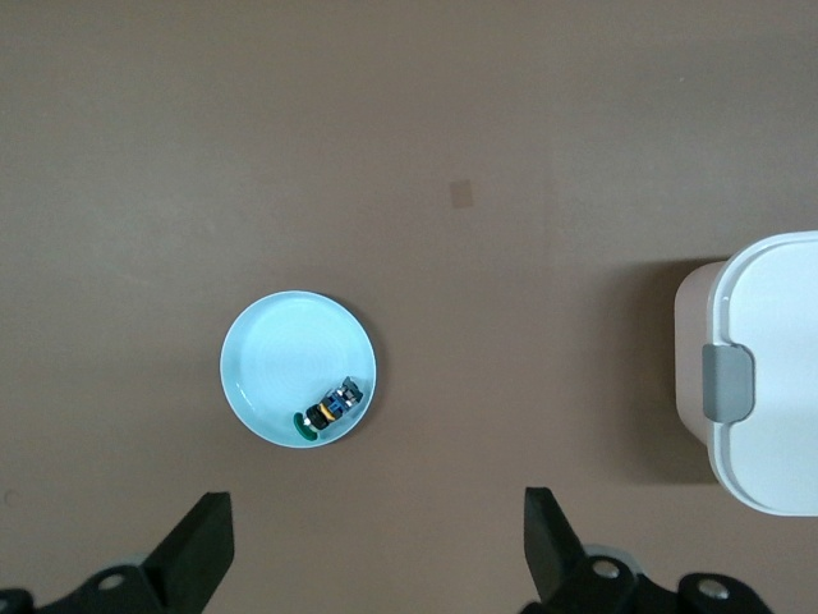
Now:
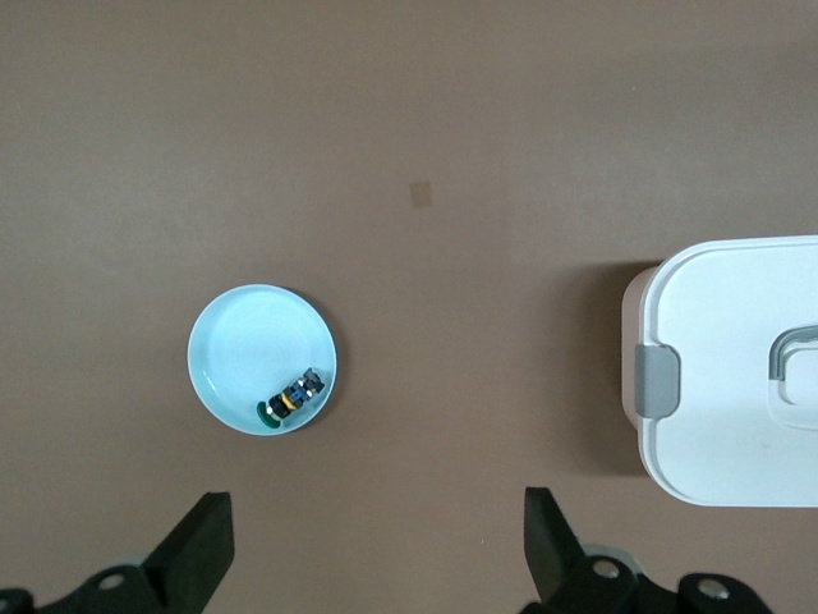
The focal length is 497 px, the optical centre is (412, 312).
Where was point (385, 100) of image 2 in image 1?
[422, 98]
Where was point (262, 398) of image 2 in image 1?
[299, 409]
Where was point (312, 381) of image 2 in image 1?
[351, 391]
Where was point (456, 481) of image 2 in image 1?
[502, 492]
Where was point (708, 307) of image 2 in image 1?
[784, 303]
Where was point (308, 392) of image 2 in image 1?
[348, 401]
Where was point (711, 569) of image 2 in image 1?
[775, 583]
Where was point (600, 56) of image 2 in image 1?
[645, 48]
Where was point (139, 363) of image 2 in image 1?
[170, 375]
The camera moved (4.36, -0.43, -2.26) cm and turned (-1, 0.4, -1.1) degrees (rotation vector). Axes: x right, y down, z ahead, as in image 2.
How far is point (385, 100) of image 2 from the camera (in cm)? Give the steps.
Match in image 1: (422, 98)
Lens distortion: small
Without the rotation = (422, 98) rotated by (1, -0.4, 1.1) degrees = (423, 88)
Shift in x = 423 - 385 = 38 px
Pixels from centre = 423 - 412 = 11 px
Depth = (focal length · move right - pixels from centre · move ahead) / shift = (497 · 4.36 - 11 · (-2.26)) / 38 = (2166.92 - (-24.86)) / 38 = 2191.78 / 38 = 57.7 cm
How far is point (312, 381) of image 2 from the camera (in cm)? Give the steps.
Match in image 1: (351, 391)
Lens distortion: small
Without the rotation = (351, 391) rotated by (1, -0.4, 1.1) degrees = (346, 381)
Shift in x = 346 - 312 = 34 px
Pixels from centre = 346 - 412 = -66 px
Depth = (focal length · move right - pixels from centre · move ahead) / shift = (497 · 4.36 - (-66) · (-2.26)) / 34 = (2166.92 - 149.16) / 34 = 2017.76 / 34 = 59.3 cm
